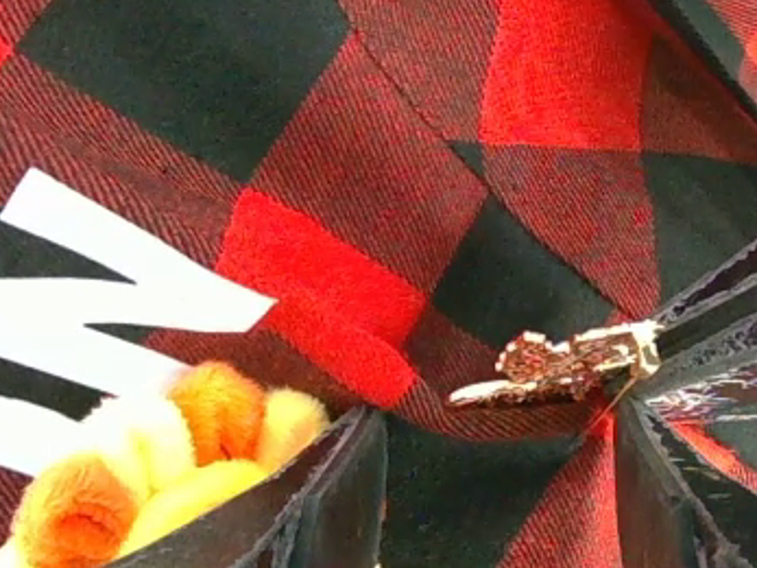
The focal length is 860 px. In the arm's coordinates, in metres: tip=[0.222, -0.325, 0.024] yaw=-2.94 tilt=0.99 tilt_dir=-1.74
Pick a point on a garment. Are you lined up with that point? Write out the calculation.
Garment: pixel (323, 90)
Spot straight below the gripper: (484, 422)
Error right in the picture ≈ -0.029 m
Error up in the picture ≈ 0.057 m
Picture right, in the arm's axes = (cos(yaw), sin(yaw)) = (cos(-2.94), sin(-2.94)) = (-0.980, -0.200)
Picture up, in the arm's axes = (-sin(yaw), cos(yaw)) = (0.200, -0.980)
Move = error right × picture right + error up × picture up = -0.029 × (-0.980, -0.200) + 0.057 × (0.200, -0.980) = (0.040, -0.050) m
Target = tip + move = (0.222, -0.325) + (0.040, -0.050) = (0.262, -0.375) m
Distance to move = √(0.040² + (-0.050)²) = 0.064 m
Lined up (within 0.02 m)? 0.064 ≥ 0.02, so no
